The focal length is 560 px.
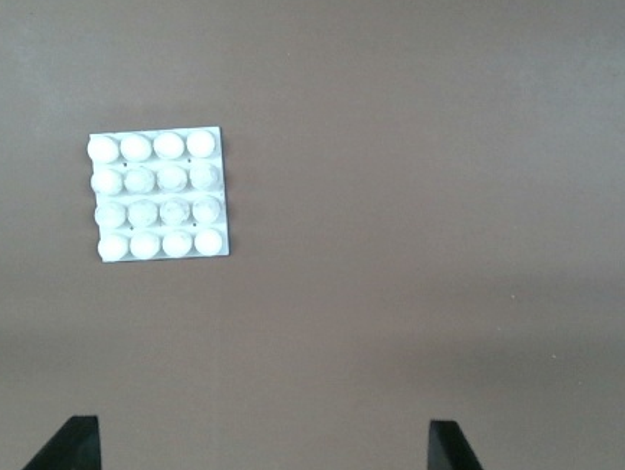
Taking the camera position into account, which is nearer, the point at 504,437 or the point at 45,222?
the point at 45,222

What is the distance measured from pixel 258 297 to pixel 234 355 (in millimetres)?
67

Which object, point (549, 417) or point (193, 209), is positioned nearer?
point (193, 209)

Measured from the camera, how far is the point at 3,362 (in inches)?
22.70

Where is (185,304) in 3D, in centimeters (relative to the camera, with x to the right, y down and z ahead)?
(-13.1, 7.2, 57.2)

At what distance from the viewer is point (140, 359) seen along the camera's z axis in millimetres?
579

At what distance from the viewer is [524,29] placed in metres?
0.538

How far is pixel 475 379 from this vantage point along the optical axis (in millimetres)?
586

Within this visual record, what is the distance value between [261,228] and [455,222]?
0.196 meters

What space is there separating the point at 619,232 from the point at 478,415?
23.8cm

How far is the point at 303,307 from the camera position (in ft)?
1.881

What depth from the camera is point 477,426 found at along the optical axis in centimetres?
59.2

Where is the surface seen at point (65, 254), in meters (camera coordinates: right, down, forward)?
(-0.251, 0.020, 0.563)

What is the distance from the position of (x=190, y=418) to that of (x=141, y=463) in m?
0.074

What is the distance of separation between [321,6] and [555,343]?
0.415 m

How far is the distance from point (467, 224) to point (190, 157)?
284mm

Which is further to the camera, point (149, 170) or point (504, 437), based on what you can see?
point (504, 437)

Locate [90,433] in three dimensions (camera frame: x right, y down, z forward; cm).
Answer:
(-5.9, 5.3, 14.8)

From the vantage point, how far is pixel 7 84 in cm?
53.8

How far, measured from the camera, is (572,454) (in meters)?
0.598

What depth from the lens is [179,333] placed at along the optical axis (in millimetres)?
576
